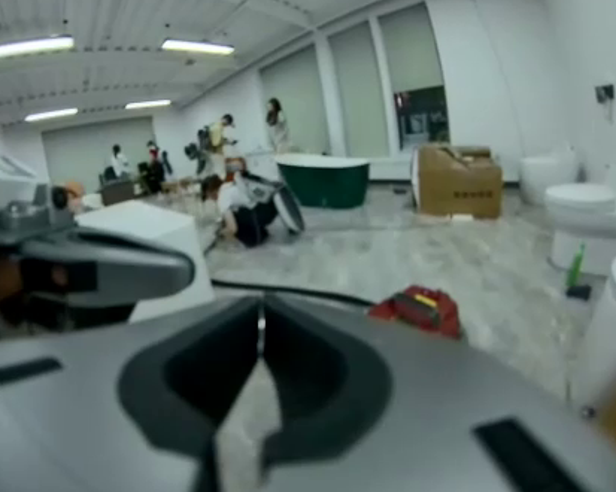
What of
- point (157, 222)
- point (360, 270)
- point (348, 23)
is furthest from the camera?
point (348, 23)

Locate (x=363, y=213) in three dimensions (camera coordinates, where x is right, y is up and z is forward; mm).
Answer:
(607, 335, 2472)

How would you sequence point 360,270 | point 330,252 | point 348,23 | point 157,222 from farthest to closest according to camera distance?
point 348,23 → point 330,252 → point 360,270 → point 157,222

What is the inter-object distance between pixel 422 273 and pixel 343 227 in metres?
0.94

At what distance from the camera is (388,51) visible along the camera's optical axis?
99.12 inches

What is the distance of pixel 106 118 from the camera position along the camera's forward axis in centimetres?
364.5

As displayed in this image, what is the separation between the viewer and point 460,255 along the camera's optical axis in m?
1.50

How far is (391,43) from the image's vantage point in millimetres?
2436

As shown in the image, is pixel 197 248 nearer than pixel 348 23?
Yes

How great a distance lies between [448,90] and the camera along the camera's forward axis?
2.34m

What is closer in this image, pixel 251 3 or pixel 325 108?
pixel 251 3

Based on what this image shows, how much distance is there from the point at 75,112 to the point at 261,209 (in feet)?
19.98

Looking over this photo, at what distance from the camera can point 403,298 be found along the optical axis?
0.58 m

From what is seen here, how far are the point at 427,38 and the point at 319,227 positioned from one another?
3005 mm

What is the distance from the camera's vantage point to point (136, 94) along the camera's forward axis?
3.59m

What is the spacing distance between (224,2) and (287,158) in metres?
2.34

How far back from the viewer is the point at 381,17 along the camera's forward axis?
2.26m

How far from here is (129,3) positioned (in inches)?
40.46

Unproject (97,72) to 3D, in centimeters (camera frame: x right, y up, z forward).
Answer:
(-380.4, 302.1, 212.6)

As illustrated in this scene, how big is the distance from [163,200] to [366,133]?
426.8 centimetres

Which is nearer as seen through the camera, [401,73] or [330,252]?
[330,252]

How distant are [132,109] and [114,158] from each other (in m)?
1.72

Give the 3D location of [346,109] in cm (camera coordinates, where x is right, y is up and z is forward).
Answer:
(73.6, 222.1, 332.8)
